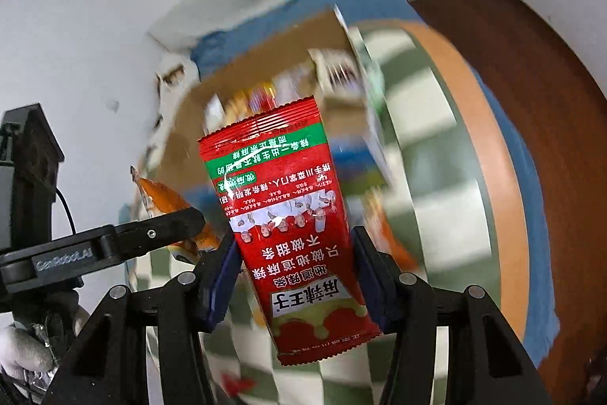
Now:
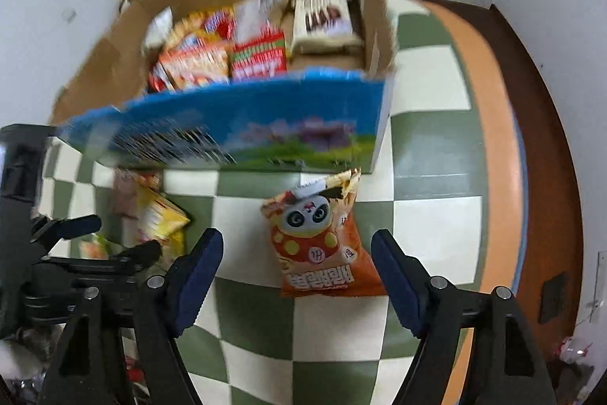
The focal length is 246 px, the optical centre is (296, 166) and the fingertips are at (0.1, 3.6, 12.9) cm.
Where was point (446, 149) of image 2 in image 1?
[445, 156]
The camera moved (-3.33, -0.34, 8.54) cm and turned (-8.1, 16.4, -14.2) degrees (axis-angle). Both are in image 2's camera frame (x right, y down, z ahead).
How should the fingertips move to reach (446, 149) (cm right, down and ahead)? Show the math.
Match in image 1: (445, 156)
Lens distortion: large, but it mostly cancels out here
Corrected for the turn = (445, 156) rotated by (8.1, -16.4, 14.2) degrees = (364, 149)
Shift in x = 364 - 446 = -82 px
Pixels from centre = 364 - 296 = 68 px
Depth = (focal length * move right - pixels from centre * move ahead) / shift = (246 * (-3.33) - 68 * 8.54) / (-82) = (-819.18 - 580.72) / (-82) = -1399.9 / (-82) = 17.1 cm
Right of the camera ~ 12.1 cm
Down from the camera ~ -1.4 cm
From the fingertips = (right, down, depth) - fingertips = (12.1, -1.4, 17.1) - (0.1, 3.6, 12.9) = (12.0, -5.0, 4.2) cm
Is that point where the fingertips would close? no
